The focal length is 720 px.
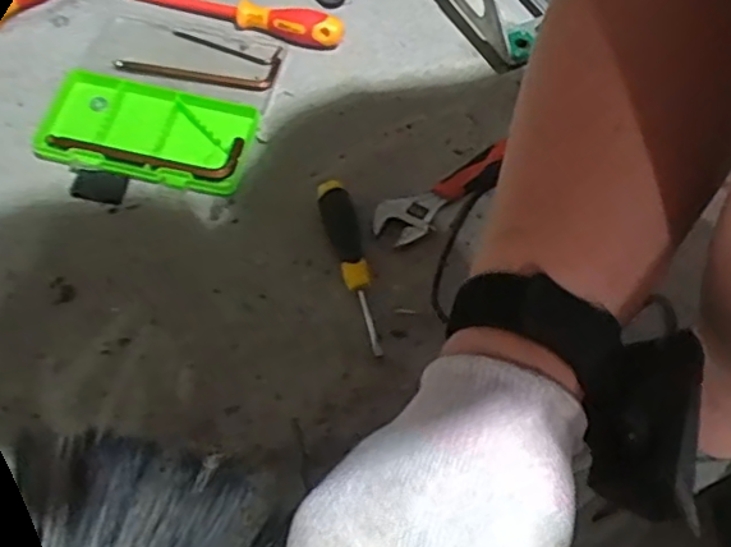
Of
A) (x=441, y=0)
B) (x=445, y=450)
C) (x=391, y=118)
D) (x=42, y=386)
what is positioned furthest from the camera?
(x=441, y=0)

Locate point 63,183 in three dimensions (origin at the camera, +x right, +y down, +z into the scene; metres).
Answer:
(-0.268, -0.080, 0.635)

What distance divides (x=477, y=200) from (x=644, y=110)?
36.3cm

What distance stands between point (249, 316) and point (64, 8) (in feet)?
1.28

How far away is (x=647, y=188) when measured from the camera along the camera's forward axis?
0.878ft

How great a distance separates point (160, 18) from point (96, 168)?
0.649 ft

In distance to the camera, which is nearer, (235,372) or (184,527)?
(184,527)

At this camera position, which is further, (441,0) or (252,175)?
(441,0)

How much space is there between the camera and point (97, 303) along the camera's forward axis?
581 mm

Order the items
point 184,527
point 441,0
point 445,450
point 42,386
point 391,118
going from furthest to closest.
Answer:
point 441,0 → point 391,118 → point 42,386 → point 184,527 → point 445,450

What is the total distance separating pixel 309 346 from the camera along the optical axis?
57.8 cm

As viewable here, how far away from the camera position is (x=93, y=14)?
0.73 metres

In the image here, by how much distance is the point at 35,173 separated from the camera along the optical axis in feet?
2.10

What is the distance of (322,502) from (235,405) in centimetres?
34.6

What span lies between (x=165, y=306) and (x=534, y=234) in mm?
396

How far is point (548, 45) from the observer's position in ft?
1.02

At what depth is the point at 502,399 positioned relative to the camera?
230 millimetres

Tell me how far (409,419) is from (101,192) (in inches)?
18.99

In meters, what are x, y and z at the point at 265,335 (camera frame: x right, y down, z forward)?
(-0.082, 0.050, 0.582)

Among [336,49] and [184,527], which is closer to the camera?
[184,527]

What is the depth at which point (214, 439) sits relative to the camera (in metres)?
0.54

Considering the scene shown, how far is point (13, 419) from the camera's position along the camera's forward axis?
534 mm

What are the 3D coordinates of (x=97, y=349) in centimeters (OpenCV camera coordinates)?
(-21.2, 6.0, 56.8)
